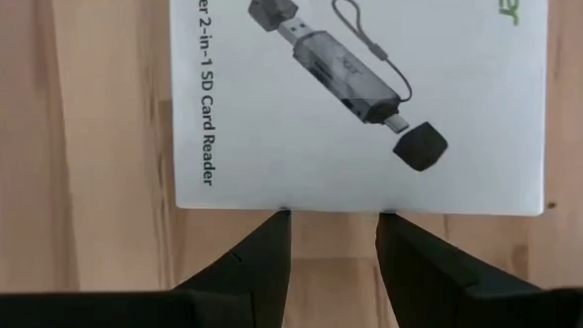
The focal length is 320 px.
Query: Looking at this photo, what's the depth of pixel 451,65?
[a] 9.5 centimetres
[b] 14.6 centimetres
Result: [a]
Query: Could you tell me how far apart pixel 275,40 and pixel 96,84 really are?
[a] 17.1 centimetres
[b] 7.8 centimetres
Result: [b]
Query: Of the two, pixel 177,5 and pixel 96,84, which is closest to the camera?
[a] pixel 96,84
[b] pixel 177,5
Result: [b]
